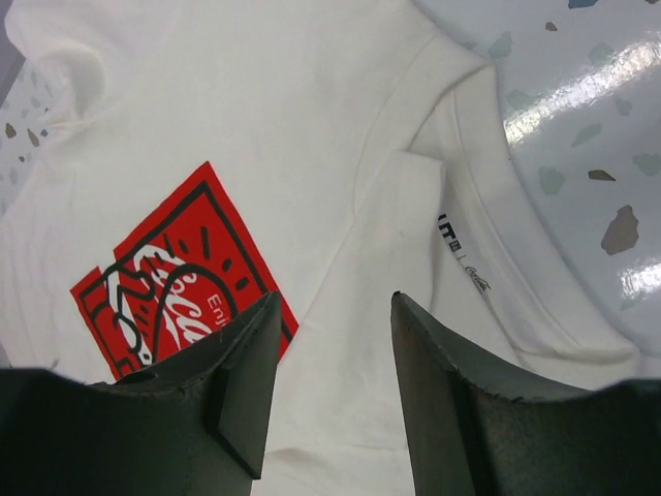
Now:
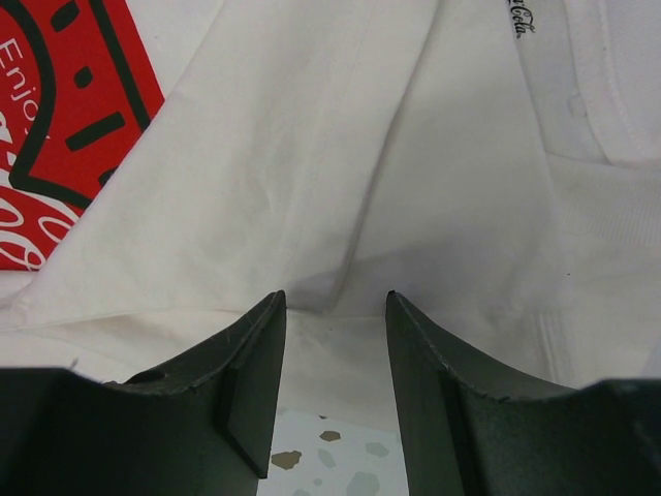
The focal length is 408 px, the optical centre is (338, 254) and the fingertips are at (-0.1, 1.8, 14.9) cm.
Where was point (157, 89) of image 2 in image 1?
[293, 317]
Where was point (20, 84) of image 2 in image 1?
[220, 315]
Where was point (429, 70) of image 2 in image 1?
[437, 309]
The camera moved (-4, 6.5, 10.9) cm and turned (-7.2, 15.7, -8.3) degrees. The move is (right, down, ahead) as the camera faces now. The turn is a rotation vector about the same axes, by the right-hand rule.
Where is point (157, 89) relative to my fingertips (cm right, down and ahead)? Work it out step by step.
In image 1: (293, 317)
Lens distortion: small
Without the rotation = (293, 317) rotated by (7.2, -15.7, 8.3) degrees = (169, 252)
Shift in y = 252 − 89 = 163 px
Pixels from centre = 252 − 254 = -2 px
Depth = (focal length × move down − pixels from centre × move ahead) / shift = (408 × 6.5 − (-2) × 10.9) / 163 = (2652 − (-21.8)) / 163 = 2673.8 / 163 = 16.4 cm
Right of the camera = (x − centre x) × depth / focal length = (157 − 338) × 16.4 / 408 = -7.3 cm
Down from the camera = (y − centre y) × depth / focal length = (89 − 254) × 16.4 / 408 = -6.6 cm
Offset = (right, down, depth) − fingertips = (-7.3, -6.6, 16.4) − (-0.1, 1.8, 14.9) = (-7.2, -8.4, 1.5) cm
Between the fingers? no
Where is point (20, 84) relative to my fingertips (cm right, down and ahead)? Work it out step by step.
In image 1: (220, 315)
Lens distortion: small
Without the rotation = (220, 315) rotated by (7.2, -15.7, 8.3) degrees = (82, 239)
Shift in y = 239 − 84 = 155 px
Pixels from centre = 239 − 254 = -15 px
Depth = (focal length × move down − pixels from centre × move ahead) / shift = (408 × 6.5 − (-15) × 10.9) / 155 = (2652 − (-163.5)) / 155 = 2815.5 / 155 = 18.2 cm
Right of the camera ≈ -14.5 cm
Down from the camera ≈ -7.7 cm
Offset = (right, down, depth) − fingertips = (-14.5, -7.7, 18.2) − (-0.1, 1.8, 14.9) = (-14.4, -9.5, 3.3) cm
Between the fingers? no
